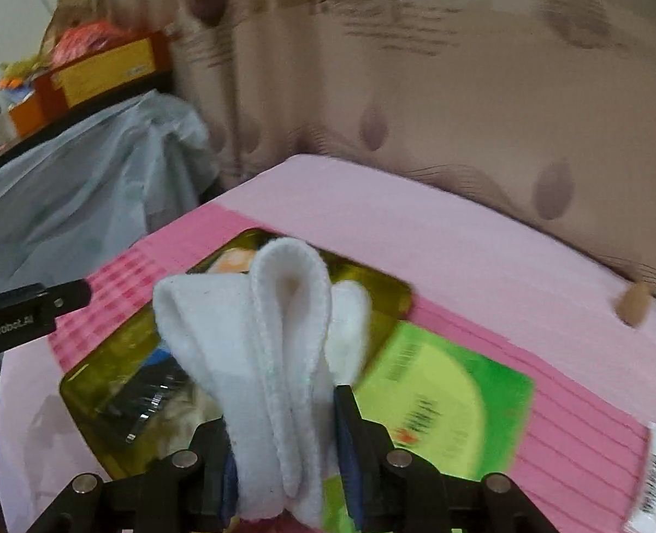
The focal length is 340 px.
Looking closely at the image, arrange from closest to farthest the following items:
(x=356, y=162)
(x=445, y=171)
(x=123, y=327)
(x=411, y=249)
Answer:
(x=123, y=327) < (x=411, y=249) < (x=445, y=171) < (x=356, y=162)

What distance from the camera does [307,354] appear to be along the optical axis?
98mm

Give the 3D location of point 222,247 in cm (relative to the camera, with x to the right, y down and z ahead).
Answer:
(-9.6, -1.9, 30.0)

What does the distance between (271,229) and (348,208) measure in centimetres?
10.5

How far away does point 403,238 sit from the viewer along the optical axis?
38.3cm

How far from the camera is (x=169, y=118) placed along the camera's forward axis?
0.746 metres

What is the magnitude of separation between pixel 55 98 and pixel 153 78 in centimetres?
26.1

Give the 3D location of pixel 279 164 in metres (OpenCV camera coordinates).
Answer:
(-0.088, -0.196, 0.615)

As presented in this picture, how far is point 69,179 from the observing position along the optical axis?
1.957ft

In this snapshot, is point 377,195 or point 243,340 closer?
point 243,340

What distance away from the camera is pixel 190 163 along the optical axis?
85.7 centimetres

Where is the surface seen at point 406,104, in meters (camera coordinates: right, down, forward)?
(0.117, -0.237, 0.441)

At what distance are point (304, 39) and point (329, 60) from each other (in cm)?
6.0

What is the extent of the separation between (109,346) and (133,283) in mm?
143

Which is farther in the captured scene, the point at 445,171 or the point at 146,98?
the point at 146,98

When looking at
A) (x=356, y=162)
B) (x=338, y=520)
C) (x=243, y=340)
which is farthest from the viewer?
(x=356, y=162)

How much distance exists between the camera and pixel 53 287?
149 millimetres

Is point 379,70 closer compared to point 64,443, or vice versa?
point 64,443

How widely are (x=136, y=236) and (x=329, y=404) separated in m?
0.775

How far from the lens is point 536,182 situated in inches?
14.44

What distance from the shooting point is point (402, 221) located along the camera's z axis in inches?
16.16

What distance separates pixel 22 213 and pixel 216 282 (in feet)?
2.564

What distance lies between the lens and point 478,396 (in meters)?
0.159
